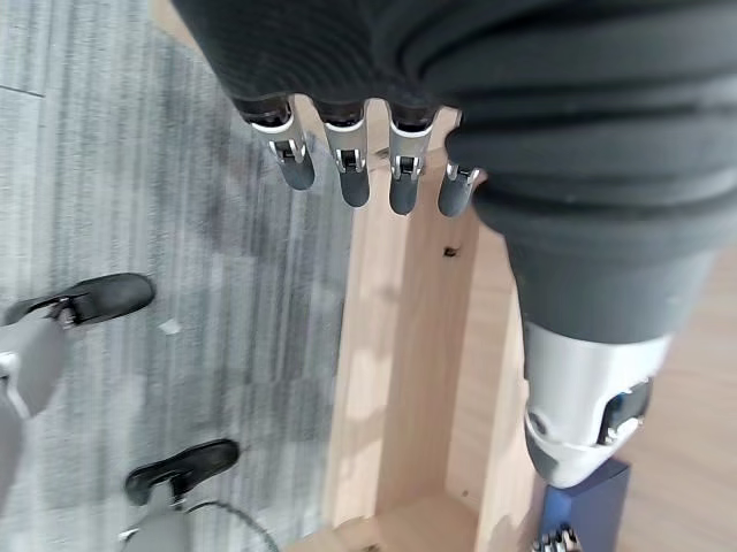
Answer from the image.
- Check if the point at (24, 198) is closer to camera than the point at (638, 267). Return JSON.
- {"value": false}
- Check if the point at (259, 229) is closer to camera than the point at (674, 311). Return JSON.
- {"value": false}
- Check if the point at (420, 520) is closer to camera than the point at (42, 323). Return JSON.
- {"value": false}
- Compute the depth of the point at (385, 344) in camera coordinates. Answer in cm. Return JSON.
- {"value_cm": 82.2}
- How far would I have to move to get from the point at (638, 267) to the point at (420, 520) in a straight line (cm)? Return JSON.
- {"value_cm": 95.8}
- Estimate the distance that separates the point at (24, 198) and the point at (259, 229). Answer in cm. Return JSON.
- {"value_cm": 32.7}
